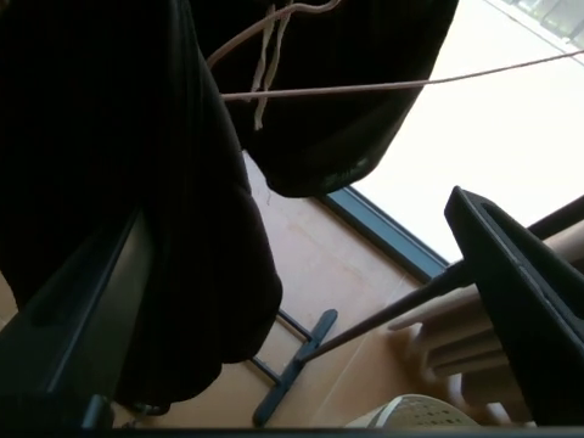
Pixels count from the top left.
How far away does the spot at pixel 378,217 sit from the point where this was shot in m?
around 1.51 metres
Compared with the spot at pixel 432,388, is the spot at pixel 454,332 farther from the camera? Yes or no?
no
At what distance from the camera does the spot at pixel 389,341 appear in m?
around 1.37 metres
